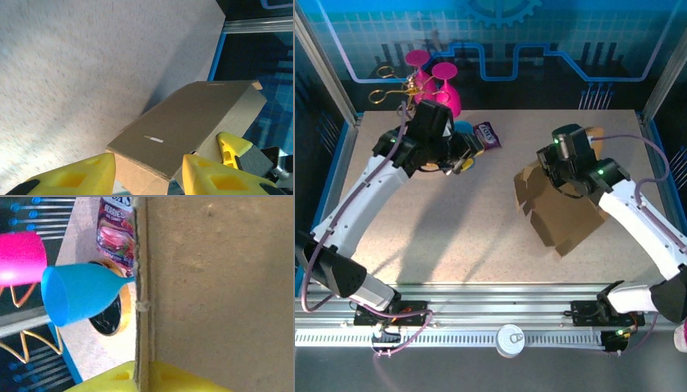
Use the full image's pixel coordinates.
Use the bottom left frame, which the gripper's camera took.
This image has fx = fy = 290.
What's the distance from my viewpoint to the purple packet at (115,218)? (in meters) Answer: 0.473 meters
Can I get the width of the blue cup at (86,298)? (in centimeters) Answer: 7.4 centimeters
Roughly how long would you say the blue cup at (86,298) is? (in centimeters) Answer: 11.2 centimeters
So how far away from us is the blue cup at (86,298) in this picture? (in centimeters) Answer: 37.3 centimeters
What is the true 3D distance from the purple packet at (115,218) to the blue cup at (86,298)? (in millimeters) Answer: 159 millimeters
